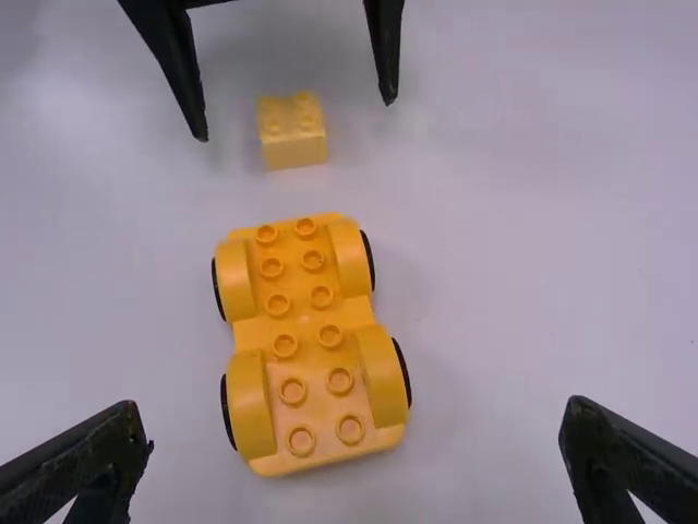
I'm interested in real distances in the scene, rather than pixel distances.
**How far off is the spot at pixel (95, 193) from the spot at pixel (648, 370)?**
About 0.263 metres.

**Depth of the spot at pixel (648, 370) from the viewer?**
About 0.169 metres.

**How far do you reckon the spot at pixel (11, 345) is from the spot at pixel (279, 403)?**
About 0.120 metres.

